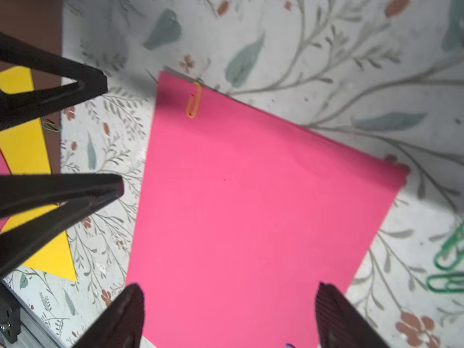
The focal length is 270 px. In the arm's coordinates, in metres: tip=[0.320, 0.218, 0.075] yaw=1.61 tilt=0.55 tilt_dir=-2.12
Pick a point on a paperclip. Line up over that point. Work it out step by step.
Paperclip: pixel (193, 106)
Where the gripper would land: (288, 223)
Error right in the picture ≈ -0.064 m
Error up in the picture ≈ 0.062 m
Picture right, in the arm's axes = (cos(yaw), sin(yaw)) = (cos(1.61), sin(1.61)) = (-0.039, 0.999)
Picture up, in the arm's axes = (-sin(yaw), cos(yaw)) = (-0.999, -0.039)
Move = error right · picture right + error up · picture up = -0.064 · (-0.039, 0.999) + 0.062 · (-0.999, -0.039) = (-0.059, -0.066) m
Goal = tip + move = (0.320, 0.218) + (-0.059, -0.066) = (0.261, 0.152) m
Distance to move = √((-0.059)² + (-0.066)²) = 0.089 m
Already lined up (within 0.02 m)? 0.089 ≥ 0.02, so no
